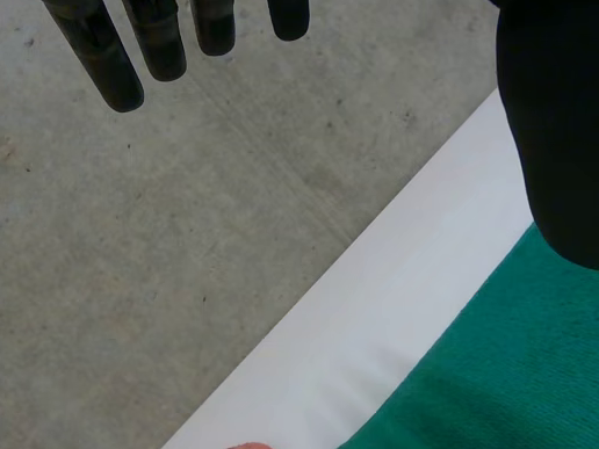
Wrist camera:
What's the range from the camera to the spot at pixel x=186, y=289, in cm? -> Somewhere near 62.4 cm.
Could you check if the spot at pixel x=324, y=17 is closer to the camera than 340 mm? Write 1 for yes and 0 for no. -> 0
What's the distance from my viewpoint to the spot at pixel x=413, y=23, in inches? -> Maybe 28.6 in.
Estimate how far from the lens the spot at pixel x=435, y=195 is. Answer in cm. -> Roughly 59.1 cm.
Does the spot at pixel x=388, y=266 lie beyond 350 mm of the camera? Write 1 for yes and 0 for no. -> 1
